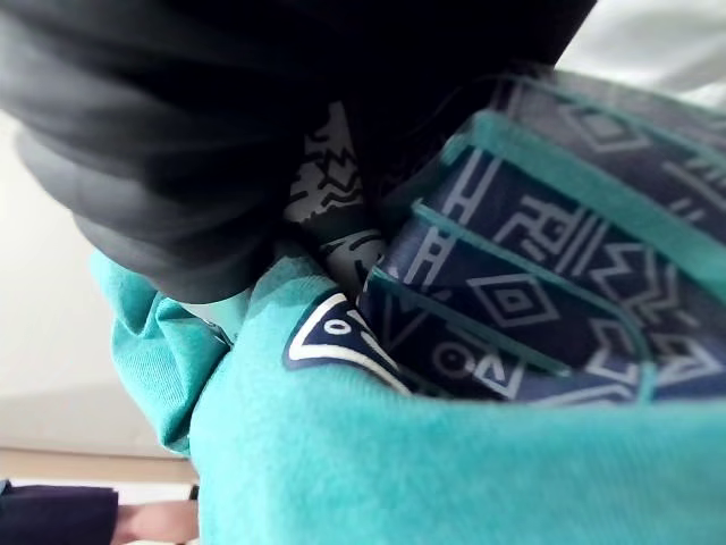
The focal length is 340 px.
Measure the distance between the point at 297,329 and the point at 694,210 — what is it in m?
0.070

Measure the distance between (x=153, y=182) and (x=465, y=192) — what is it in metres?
0.054

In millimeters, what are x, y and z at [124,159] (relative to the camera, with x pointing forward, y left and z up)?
(52, 35, 19)

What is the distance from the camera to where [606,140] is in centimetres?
6.0

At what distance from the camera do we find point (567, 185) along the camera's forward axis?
6.1cm

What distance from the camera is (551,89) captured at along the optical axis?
0.210 ft

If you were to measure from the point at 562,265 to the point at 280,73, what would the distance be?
0.059 metres

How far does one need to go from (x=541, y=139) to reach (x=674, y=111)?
0.024 meters

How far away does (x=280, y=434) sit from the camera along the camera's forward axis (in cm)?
5.3

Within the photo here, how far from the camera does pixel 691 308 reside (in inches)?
2.26

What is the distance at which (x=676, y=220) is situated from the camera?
2.23 inches

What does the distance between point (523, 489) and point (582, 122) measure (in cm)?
6.1

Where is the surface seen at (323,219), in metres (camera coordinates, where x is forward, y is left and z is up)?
(0.076, 0.006, 0.015)

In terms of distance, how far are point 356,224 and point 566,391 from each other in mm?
52

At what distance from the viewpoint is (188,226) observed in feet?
0.207

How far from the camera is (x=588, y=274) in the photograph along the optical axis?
2.44 inches

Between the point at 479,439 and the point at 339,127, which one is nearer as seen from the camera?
the point at 479,439

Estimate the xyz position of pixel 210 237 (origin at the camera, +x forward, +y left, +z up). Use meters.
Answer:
(0.068, 0.028, 0.009)

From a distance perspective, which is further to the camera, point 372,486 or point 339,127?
point 339,127

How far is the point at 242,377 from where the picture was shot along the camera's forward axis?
6.4 cm

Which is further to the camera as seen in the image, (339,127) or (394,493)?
(339,127)
